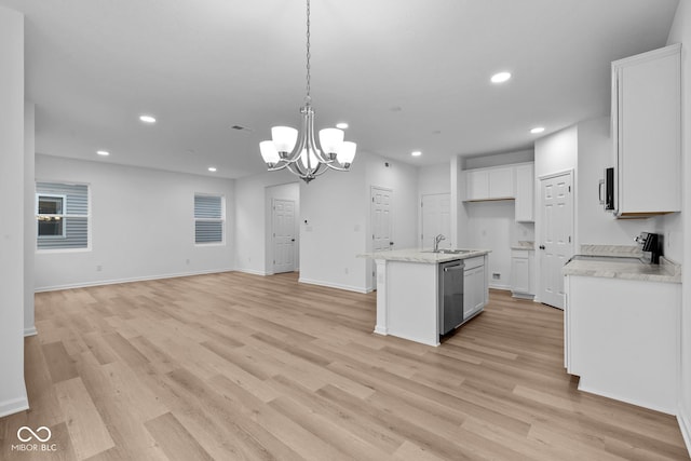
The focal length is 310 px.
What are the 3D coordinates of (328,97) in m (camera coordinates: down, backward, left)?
(-1.45, -3.44, 0.18)

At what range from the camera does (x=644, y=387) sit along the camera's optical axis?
2.11 metres

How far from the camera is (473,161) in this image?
256 inches

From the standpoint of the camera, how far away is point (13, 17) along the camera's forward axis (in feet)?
6.82

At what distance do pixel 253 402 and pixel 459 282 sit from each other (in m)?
2.50

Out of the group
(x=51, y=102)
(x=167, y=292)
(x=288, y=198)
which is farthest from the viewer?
(x=288, y=198)

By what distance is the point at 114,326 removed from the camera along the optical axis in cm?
390

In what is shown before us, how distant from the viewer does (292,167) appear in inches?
112

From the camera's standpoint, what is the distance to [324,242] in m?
6.52

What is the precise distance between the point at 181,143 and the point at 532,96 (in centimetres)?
514

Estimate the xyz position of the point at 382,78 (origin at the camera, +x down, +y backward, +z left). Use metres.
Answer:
(-1.46, -3.02, -0.36)

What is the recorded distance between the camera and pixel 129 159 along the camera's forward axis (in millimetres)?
6441

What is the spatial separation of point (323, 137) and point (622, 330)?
2.53 metres

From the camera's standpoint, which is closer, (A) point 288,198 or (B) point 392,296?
(B) point 392,296

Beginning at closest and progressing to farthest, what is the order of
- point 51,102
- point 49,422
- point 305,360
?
1. point 49,422
2. point 305,360
3. point 51,102

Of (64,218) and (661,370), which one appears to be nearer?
(661,370)

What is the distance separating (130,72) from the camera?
2.91 meters

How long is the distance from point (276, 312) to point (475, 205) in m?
4.56

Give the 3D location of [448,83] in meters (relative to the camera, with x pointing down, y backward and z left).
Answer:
(-1.47, -3.15, -1.03)

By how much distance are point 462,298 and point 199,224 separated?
719cm

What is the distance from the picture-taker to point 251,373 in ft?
8.68

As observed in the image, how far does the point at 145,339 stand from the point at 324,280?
3552 mm

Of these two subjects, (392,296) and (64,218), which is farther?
(64,218)
